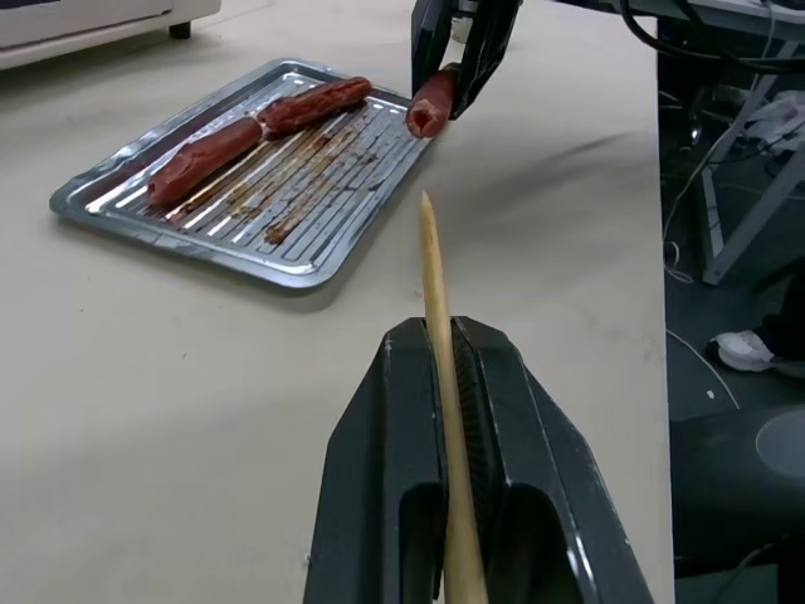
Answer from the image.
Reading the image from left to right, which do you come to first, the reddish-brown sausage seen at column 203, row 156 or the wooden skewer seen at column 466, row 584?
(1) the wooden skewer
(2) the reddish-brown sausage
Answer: (2) the reddish-brown sausage
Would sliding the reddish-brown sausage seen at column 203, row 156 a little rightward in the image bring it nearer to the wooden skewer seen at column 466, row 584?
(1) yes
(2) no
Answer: (1) yes
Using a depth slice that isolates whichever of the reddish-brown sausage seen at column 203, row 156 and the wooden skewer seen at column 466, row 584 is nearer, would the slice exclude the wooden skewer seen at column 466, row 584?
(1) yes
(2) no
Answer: (2) no
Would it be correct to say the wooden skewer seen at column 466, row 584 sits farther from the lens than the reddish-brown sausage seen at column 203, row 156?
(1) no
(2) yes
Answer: (1) no
